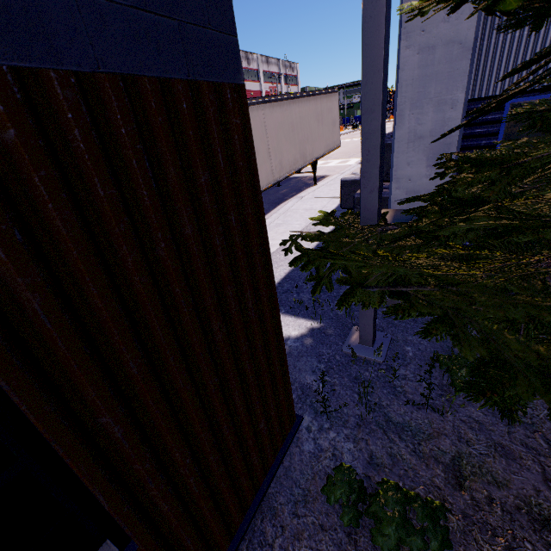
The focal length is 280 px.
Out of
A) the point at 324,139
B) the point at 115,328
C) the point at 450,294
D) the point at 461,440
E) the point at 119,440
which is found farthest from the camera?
the point at 324,139

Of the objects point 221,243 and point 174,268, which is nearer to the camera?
point 174,268

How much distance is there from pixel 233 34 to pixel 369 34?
52.6 inches

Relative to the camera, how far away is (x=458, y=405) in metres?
2.79

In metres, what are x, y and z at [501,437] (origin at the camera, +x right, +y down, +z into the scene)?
(2.05, 1.47, 2.50)

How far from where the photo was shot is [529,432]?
8.16 feet

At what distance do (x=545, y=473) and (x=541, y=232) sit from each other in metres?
2.35

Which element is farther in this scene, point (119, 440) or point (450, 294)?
point (119, 440)

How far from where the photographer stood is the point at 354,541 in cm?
206

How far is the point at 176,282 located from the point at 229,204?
546 mm

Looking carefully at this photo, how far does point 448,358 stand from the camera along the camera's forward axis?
9.25ft

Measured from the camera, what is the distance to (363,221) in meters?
2.83

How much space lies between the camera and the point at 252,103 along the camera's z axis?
869 centimetres

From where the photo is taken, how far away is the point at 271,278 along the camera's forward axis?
6.83ft

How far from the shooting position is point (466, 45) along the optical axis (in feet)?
12.1

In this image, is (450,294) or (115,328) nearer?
(450,294)

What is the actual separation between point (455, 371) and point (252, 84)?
59.4 metres

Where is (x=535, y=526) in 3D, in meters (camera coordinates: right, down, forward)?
(1.90, 1.83, 2.01)

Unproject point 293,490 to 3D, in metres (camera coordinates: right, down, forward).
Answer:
(0.15, 1.88, 2.41)

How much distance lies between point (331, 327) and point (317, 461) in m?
1.81

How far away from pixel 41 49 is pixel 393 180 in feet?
16.6

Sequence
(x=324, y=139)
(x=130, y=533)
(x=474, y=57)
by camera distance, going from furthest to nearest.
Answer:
(x=324, y=139), (x=474, y=57), (x=130, y=533)

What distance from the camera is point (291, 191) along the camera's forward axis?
44.7 feet
